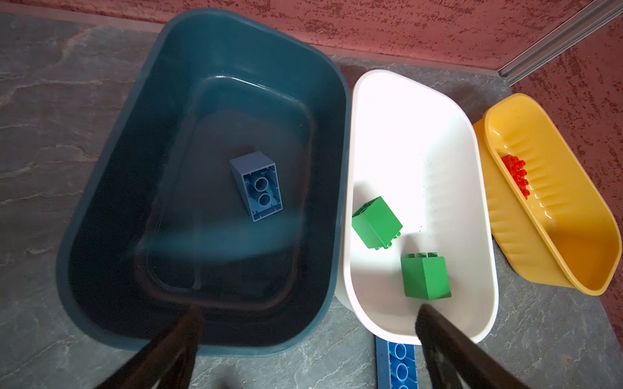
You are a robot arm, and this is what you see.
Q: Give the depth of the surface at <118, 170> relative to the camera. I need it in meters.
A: It's 0.144 m away.
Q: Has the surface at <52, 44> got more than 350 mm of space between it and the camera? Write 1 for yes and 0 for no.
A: 0
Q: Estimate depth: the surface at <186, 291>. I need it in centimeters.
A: The depth is 18.2 cm.
